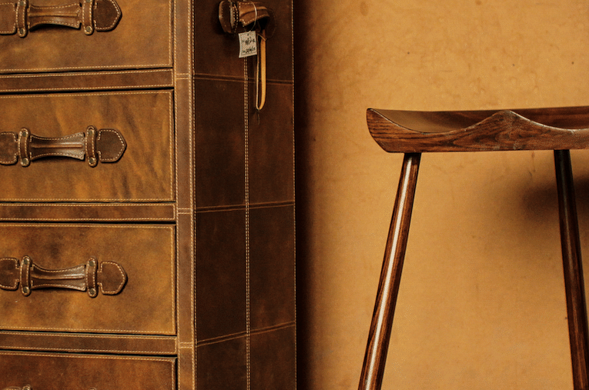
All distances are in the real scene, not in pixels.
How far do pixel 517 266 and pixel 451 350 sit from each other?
0.24 meters

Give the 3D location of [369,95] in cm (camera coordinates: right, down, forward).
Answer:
(17, -24, 304)

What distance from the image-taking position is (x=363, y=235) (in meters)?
3.05

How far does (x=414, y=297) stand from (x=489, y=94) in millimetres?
497

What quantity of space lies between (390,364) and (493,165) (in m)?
0.52

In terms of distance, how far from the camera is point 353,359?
3032mm

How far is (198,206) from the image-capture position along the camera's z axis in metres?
2.40

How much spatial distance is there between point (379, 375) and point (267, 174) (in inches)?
22.1

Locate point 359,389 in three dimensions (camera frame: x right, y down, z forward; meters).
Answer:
(0.12, 0.35, 2.32)

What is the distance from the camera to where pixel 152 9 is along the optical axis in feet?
7.86

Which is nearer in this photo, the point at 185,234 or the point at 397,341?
the point at 185,234

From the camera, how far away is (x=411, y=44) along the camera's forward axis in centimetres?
301

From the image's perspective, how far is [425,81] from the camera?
3000 millimetres

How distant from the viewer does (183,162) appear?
2.38 meters

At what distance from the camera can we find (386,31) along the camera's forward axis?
9.93ft

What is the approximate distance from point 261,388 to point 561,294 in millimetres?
742

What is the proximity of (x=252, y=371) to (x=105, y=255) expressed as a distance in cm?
41

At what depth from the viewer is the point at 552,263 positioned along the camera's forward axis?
2934mm

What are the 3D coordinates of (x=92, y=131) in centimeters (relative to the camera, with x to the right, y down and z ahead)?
(-39, -12, 241)

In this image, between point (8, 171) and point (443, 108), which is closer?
point (8, 171)

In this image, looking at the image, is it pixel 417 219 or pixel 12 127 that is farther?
pixel 417 219
